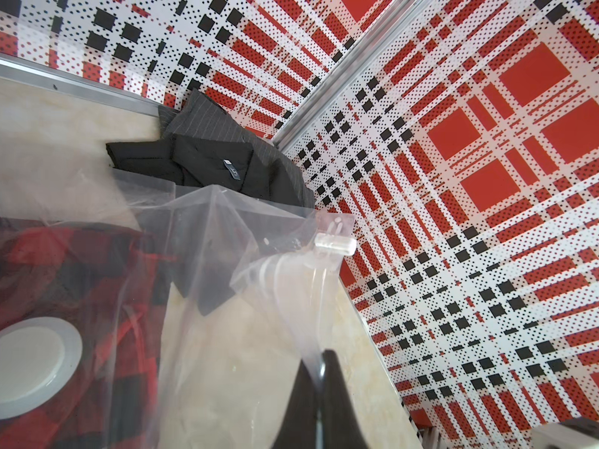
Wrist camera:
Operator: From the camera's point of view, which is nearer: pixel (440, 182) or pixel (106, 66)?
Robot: pixel (106, 66)
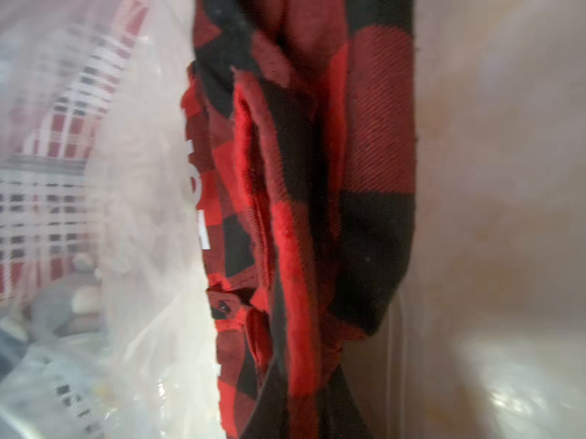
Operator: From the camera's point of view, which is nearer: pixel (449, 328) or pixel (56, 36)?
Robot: pixel (449, 328)
